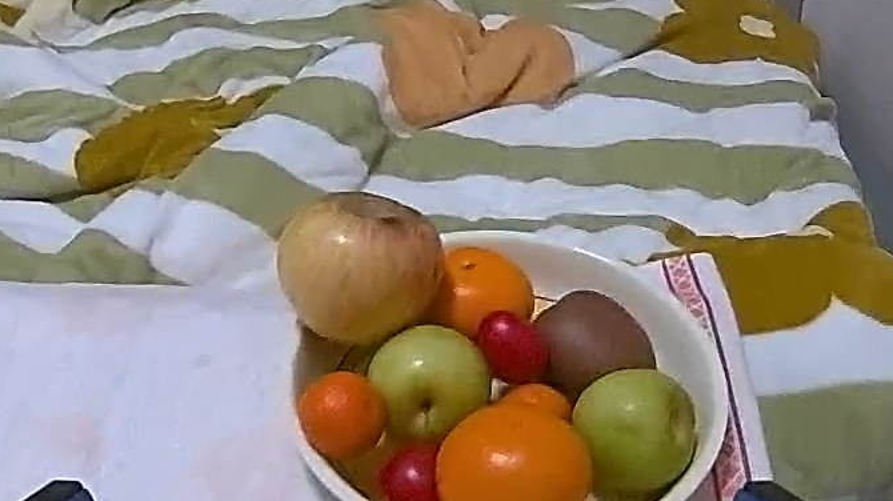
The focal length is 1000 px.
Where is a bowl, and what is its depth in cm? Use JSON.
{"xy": [559, 269], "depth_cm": 51.7}
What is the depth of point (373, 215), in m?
0.44
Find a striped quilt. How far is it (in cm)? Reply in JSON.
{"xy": [113, 88], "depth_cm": 108.3}
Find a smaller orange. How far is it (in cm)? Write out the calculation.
Location: (343, 413)
Edge pixels: (323, 375), (361, 452)
Apparent span = √((361 - 323)² + (452 - 375)²) = 86 px
Real span ≈ 3.5 cm
Distance from the camera = focal length · real span / apparent span = 1000 · 3.5 / 86 = 40.7 cm
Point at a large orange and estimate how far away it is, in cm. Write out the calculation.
Location: (513, 468)
Edge pixels: (437, 473), (591, 473)
Apparent span = 591 - 437 = 154 px
Real span ≈ 5.9 cm
Distance from the camera = focal length · real span / apparent span = 1000 · 5.9 / 154 = 38.3 cm
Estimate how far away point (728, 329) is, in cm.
51.7
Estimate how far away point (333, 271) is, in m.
0.43
